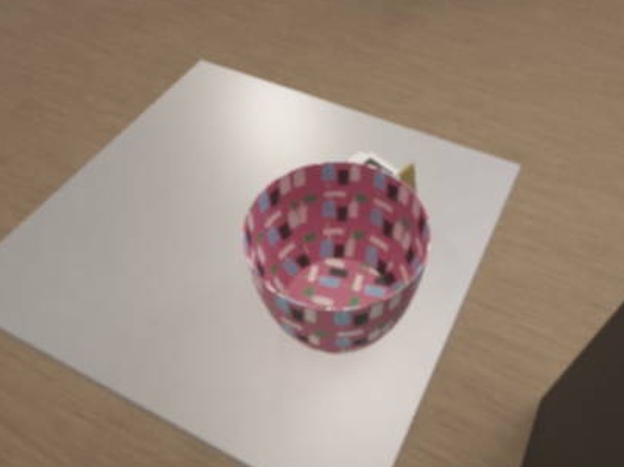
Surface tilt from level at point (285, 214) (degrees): 84
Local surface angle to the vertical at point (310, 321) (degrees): 2
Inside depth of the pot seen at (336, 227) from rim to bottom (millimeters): 182
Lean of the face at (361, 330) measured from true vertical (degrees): 5
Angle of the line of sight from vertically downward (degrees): 38
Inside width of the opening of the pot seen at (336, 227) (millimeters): 227
